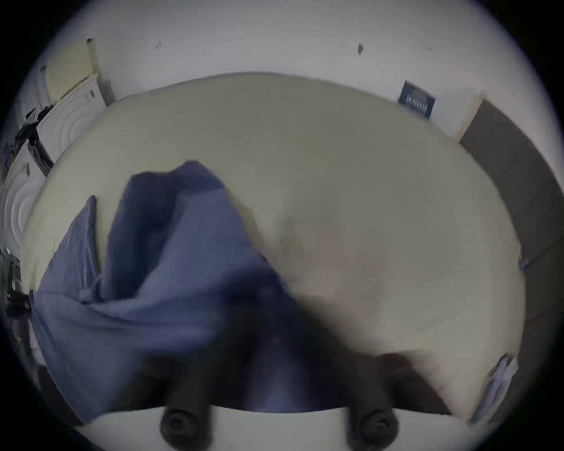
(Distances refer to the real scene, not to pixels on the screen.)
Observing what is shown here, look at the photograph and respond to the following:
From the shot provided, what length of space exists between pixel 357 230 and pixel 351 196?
0.130ft

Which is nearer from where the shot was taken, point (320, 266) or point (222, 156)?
point (320, 266)

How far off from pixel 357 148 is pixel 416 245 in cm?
15.4

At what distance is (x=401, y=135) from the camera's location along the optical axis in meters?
0.265

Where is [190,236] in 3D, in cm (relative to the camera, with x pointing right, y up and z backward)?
(-7.6, -0.9, -12.5)

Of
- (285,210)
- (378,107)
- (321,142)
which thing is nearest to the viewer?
(285,210)

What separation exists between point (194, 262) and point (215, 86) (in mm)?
542

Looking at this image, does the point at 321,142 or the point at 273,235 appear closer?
the point at 273,235

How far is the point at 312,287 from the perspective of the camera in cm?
11.8

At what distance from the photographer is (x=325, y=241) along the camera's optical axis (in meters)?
0.137

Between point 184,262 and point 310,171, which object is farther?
point 310,171

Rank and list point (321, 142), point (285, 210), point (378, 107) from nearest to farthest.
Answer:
point (285, 210)
point (321, 142)
point (378, 107)

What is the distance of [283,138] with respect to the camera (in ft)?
0.676

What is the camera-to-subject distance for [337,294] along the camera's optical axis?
0.116 m

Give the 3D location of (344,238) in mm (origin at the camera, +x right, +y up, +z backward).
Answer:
(54, -11, -139)

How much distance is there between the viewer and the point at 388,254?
0.133 metres

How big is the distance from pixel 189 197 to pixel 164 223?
2.9 cm

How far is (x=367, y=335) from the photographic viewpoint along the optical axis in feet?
0.329

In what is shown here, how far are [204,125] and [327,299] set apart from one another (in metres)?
0.292

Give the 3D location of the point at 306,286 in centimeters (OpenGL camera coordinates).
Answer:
(1.8, -4.5, -11.8)

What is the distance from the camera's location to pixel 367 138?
23.1cm

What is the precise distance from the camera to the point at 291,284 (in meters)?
0.118

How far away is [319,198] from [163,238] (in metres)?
0.140
